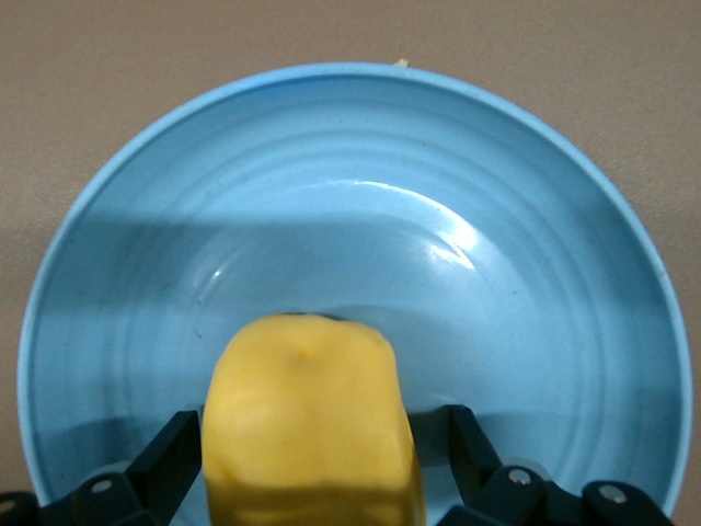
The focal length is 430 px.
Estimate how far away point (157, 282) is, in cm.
14.1
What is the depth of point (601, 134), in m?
0.137
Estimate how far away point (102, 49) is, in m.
0.145
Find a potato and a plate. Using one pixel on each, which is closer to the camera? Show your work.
Potato: pixel (301, 384), depth ≈ 10.4 cm
Plate: pixel (515, 219), depth ≈ 13.1 cm
Depths: 10.4 < 13.1
Closer: potato
